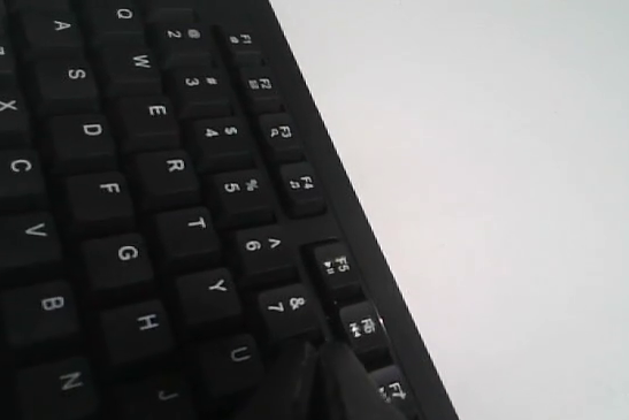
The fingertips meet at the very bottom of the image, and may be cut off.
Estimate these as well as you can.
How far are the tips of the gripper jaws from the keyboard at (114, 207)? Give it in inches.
Looks like 2.8 in.

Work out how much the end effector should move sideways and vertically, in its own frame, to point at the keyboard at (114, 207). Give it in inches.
Move 2.0 in left and 1.3 in up.

